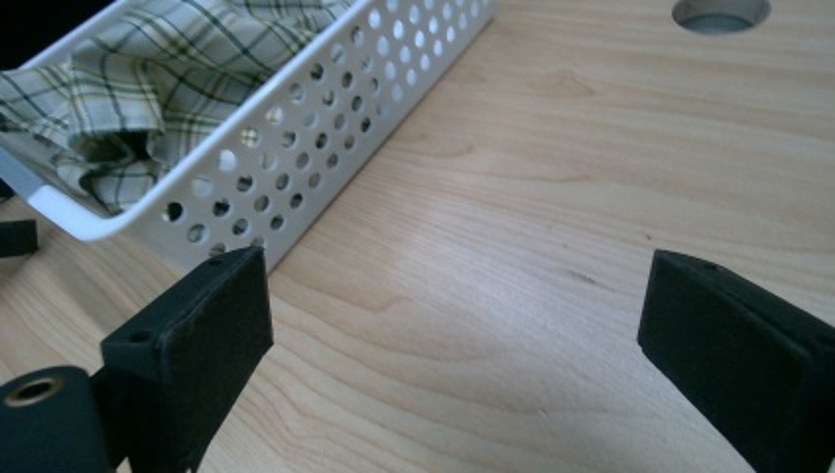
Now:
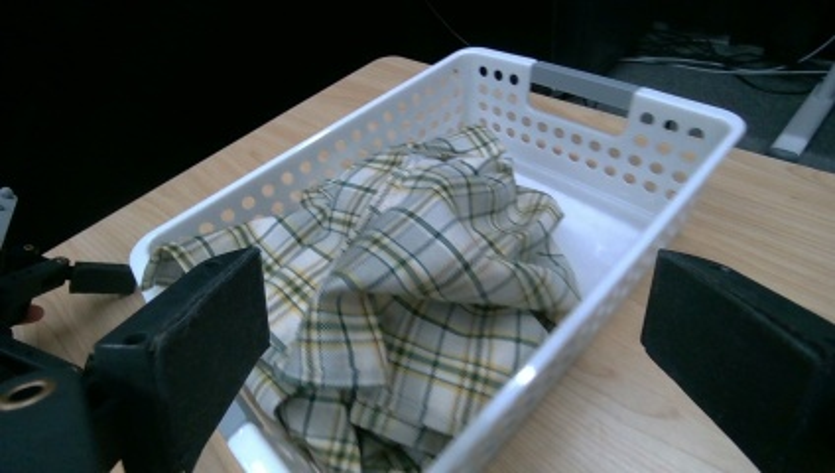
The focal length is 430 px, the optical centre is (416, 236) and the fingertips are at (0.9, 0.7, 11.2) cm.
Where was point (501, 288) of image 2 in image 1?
[259, 42]
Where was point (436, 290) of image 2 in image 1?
[191, 46]
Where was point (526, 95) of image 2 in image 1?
out of view
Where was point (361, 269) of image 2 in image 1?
[109, 30]
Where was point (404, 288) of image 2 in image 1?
[157, 45]
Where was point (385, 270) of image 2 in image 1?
[130, 28]
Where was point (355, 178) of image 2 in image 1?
out of view
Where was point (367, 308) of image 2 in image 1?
[140, 78]
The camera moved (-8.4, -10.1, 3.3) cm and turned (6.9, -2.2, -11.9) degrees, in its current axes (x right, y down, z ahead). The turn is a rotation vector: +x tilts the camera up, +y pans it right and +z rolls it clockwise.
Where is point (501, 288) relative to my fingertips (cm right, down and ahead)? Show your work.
In image 1: (259, 42)
Lens distortion: small
Without the rotation = (259, 42) rotated by (-6.9, 2.2, 11.9) degrees = (320, 78)
Disparity in y = 78 − 288 = -210 px
Pixels from centre = 78 − 236 = -158 px
Depth = (focal length × move down − pixels from centre × move ahead) ÷ disparity = (430 × (-10.1) − (-158) × 3.3) ÷ (-210) = (-4343 − (-521.4)) ÷ (-210) = -3821.6 ÷ (-210) = 18.2 cm
Right of the camera = (x − centre x) × depth ÷ focal length = (501 − 416) × 18.2 ÷ 430 = 3.6 cm
Down from the camera = (y − centre y) × depth ÷ focal length = (288 − 236) × 18.2 ÷ 430 = 2.2 cm
From the fingertips = (right, down, depth) − fingertips = (3.6, 2.2, 18.2) − (0.9, 0.7, 11.2) = (2.7, 1.5, 7.0) cm
Between the fingers? no
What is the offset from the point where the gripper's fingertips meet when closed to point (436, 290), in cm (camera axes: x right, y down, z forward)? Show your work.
In image 1: (191, 46)
Lens distortion: small
Without the rotation = (191, 46) rotated by (-6.9, 2.2, 11.9) degrees = (258, 70)
Disparity in y = 70 − 290 = -220 px
Pixels from centre = 70 − 236 = -166 px
Depth = (focal length × move down − pixels from centre × move ahead) ÷ disparity = (430 × (-10.1) − (-166) × 3.3) ÷ (-220) = (-4343 − (-547.8)) ÷ (-220) = -3795.2 ÷ (-220) = 17.3 cm
Right of the camera = (x − centre x) × depth ÷ focal length = (436 − 416) × 17.3 ÷ 430 = 0.8 cm
Down from the camera = (y − centre y) × depth ÷ focal length = (290 − 236) × 17.3 ÷ 430 = 2.2 cm
From the fingertips = (right, down, depth) − fingertips = (0.8, 2.2, 17.3) − (0.9, 0.7, 11.2) = (-0.1, 1.5, 6.1) cm
Between the fingers? no
